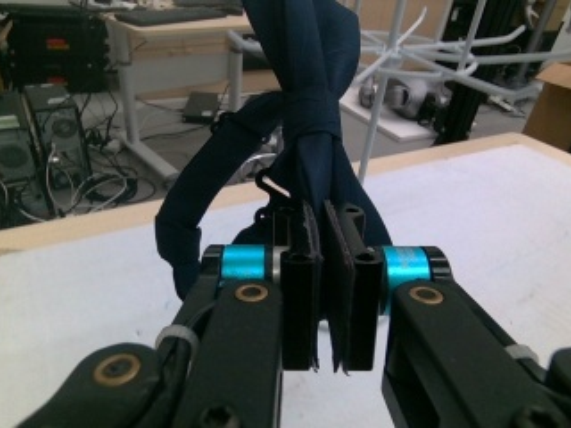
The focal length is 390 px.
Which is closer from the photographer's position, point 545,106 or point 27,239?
point 27,239

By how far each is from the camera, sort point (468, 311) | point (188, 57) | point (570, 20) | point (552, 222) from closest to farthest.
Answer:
point (468, 311) → point (552, 222) → point (188, 57) → point (570, 20)

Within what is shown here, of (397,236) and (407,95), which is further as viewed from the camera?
(407,95)

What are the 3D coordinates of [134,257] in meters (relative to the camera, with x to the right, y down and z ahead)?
(-0.142, 0.041, 0.361)

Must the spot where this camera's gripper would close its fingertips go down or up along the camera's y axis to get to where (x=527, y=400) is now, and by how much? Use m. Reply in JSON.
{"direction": "down", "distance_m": 0.016}

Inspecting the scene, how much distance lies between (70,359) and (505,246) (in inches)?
17.19

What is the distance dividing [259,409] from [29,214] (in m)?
1.578

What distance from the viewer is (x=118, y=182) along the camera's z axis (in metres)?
1.661

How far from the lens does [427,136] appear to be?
94.14 inches

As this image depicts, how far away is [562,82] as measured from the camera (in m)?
1.937

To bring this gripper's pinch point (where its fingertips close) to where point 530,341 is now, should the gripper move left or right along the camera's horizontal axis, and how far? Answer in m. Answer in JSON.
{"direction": "right", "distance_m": 0.199}

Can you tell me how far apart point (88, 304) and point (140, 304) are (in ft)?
0.135

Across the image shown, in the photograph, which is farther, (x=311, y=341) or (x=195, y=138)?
(x=195, y=138)

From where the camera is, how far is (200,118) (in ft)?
7.427

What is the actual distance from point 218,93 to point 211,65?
62.0 cm

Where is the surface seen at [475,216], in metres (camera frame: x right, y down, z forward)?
(0.235, 0.003, 0.483)

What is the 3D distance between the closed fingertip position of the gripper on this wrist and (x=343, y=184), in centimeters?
2.1

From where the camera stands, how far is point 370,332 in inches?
3.25

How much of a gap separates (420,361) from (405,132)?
2.498 meters

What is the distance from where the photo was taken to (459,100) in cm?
212.1

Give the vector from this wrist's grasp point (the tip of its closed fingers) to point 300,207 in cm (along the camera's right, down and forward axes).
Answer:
(-0.3, -0.9, -0.7)

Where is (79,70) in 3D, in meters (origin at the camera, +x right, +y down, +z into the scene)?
(-1.308, -0.912, 2.419)

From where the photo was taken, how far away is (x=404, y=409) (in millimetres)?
73

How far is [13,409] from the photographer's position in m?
0.239

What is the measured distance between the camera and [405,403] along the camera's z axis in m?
0.073

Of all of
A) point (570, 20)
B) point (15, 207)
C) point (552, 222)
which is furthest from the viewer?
point (570, 20)

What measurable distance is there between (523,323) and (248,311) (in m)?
0.361
